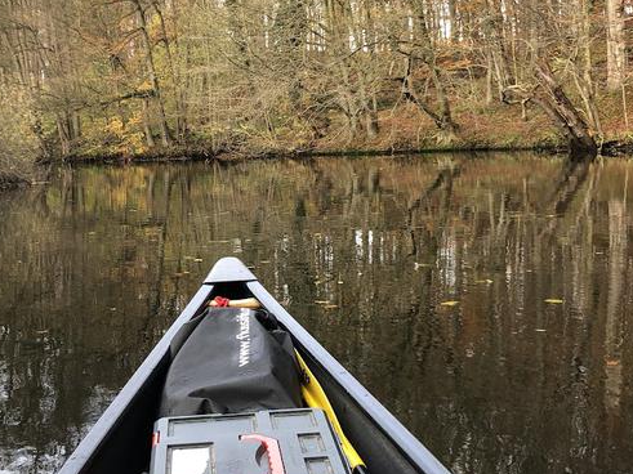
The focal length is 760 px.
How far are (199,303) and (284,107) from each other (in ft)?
75.6

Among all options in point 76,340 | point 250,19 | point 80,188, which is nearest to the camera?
point 76,340

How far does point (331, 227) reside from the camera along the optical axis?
448 inches

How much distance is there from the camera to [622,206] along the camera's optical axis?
12.1 metres

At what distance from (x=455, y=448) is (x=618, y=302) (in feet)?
11.1

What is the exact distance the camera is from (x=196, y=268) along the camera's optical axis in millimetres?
8652

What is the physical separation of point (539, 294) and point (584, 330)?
112cm

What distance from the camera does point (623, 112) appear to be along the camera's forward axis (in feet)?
79.7

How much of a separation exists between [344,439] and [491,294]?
4.50m

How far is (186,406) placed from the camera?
281 cm

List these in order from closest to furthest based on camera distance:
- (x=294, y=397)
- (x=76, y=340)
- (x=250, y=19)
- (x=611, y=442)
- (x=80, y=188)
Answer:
1. (x=294, y=397)
2. (x=611, y=442)
3. (x=76, y=340)
4. (x=80, y=188)
5. (x=250, y=19)

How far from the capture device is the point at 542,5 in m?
23.3

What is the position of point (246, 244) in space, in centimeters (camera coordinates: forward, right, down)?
(1009, -93, 9)

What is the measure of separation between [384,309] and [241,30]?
783 inches

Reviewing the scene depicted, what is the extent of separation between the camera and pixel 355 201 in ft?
47.5

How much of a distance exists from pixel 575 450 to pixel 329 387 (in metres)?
1.32

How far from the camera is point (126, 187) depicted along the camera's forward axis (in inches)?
800

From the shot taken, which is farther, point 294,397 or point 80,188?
point 80,188

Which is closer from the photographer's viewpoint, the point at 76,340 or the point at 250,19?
the point at 76,340

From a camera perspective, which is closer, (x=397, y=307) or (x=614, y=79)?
(x=397, y=307)

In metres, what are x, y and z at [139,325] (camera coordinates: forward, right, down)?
(6.27, -1.48, 0.74)

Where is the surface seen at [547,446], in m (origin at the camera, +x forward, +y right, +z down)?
(3.80, 1.13, 1.03)

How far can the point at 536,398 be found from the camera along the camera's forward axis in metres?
4.43
